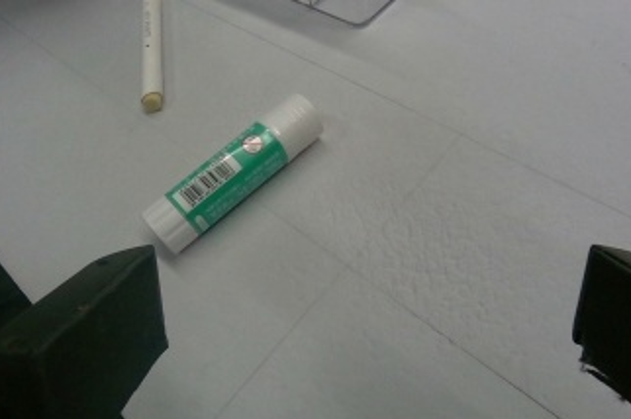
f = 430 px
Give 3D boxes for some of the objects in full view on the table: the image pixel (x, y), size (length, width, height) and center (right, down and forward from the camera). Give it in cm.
- green white glue stick: [275, 139]; [9.6, 2.2, 2.7]; [-3.5, -1.5, 21.2] cm

